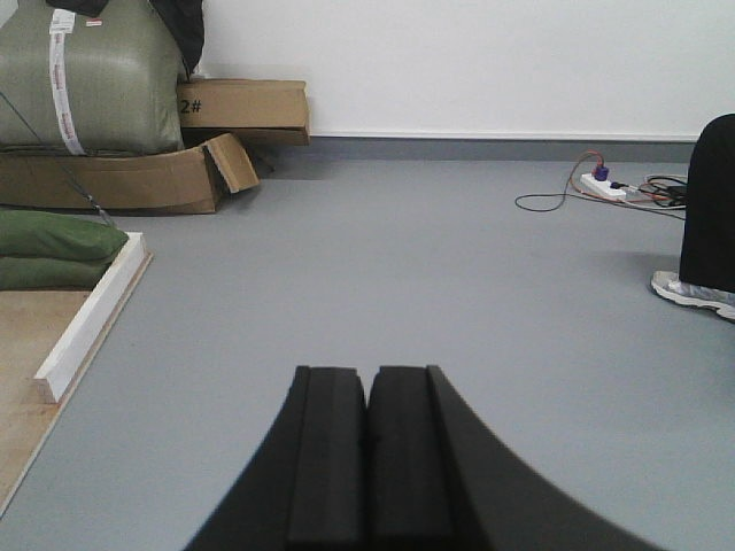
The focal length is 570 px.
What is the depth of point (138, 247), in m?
1.785
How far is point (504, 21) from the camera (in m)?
2.292
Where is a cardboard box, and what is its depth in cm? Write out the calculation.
Location: (267, 111)
Opposite edges: (243, 79), (243, 141)
Apparent size = 141 - 79 = 62 px
Physical size: about 25.6 cm
Distance from the camera = focal length * physical size / apparent size = 570 * 25.6 / 62 = 235.4 cm
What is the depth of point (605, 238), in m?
2.043
